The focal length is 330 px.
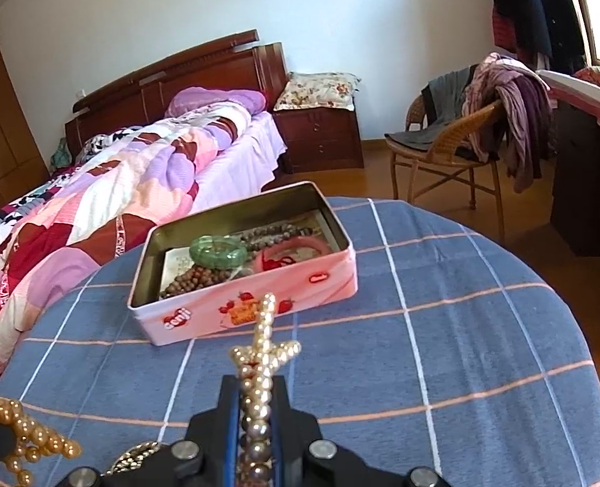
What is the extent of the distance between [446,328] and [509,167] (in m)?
0.985

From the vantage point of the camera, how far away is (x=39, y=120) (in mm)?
2550

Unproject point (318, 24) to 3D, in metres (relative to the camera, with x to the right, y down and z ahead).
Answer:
(0.197, -1.569, 1.998)

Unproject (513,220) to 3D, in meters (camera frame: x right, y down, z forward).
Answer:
(1.056, -0.160, 1.397)

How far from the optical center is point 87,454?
0.576 ft

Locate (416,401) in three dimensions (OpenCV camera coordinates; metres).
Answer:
(0.079, 0.097, 0.188)

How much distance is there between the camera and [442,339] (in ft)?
0.735

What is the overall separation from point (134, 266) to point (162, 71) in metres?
2.427

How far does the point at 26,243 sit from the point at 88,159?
5.283ft

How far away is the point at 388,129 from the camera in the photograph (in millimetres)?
2365

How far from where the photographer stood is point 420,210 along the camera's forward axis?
1.226 feet

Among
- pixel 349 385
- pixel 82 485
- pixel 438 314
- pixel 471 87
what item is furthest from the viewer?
pixel 471 87

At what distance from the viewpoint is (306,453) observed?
7.0cm

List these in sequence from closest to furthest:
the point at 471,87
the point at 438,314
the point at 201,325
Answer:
the point at 438,314 → the point at 201,325 → the point at 471,87

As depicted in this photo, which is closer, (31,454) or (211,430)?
(211,430)

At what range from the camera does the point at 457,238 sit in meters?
0.316

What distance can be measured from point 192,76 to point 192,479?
2.563m

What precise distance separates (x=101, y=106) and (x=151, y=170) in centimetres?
210.8

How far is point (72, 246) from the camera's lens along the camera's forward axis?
2.014 ft

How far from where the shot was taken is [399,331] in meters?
0.241

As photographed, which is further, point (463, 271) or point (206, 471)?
point (463, 271)

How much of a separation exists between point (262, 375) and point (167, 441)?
143mm
